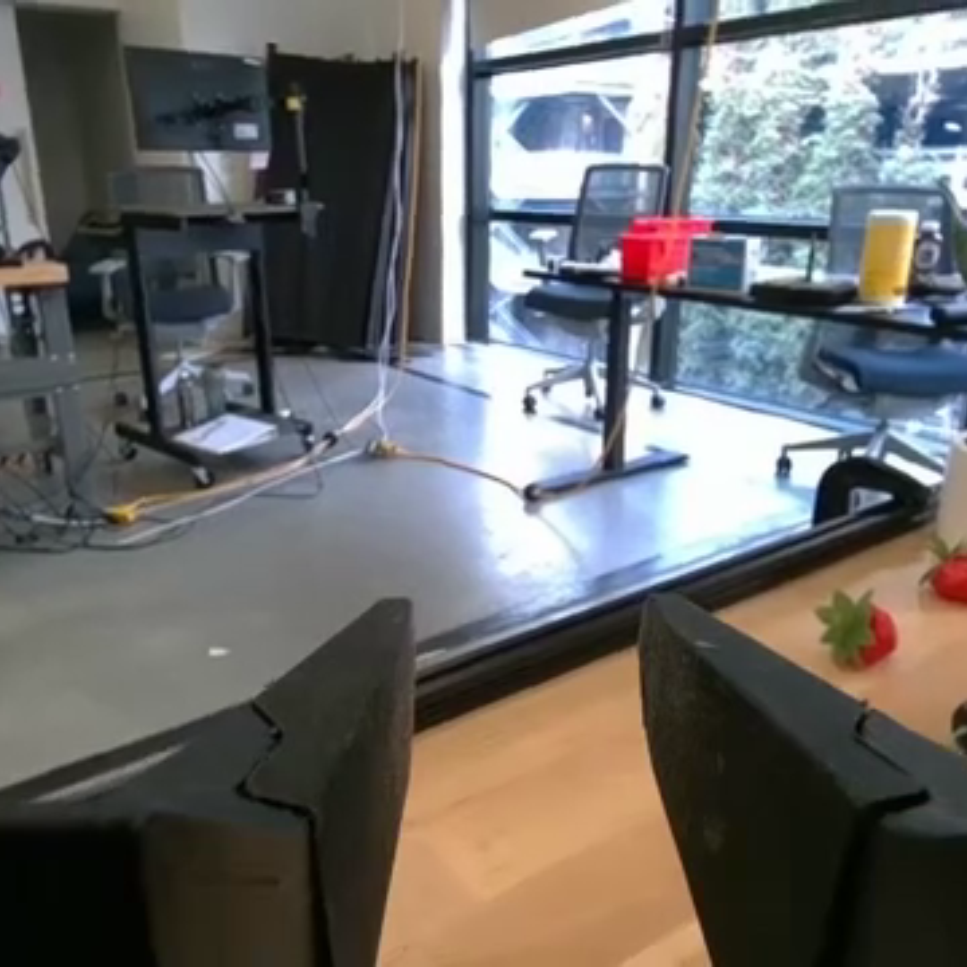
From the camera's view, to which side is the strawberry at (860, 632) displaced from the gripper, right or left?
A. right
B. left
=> A
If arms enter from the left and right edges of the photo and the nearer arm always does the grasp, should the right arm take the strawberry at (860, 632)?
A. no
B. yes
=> B
